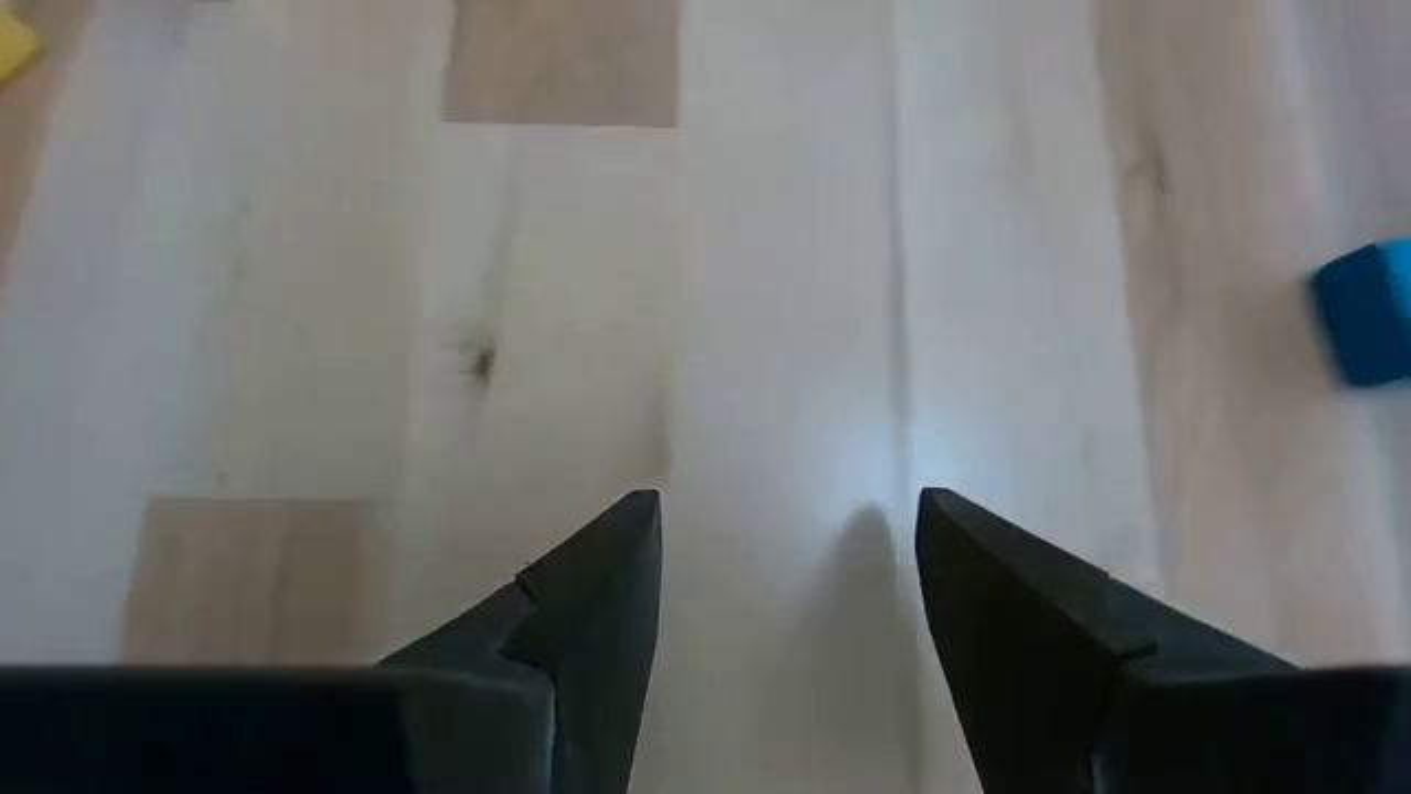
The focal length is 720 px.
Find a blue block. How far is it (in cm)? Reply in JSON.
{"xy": [1359, 285], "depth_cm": 12.9}
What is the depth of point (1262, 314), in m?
0.136
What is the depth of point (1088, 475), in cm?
12.8
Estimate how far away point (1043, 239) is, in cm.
13.8
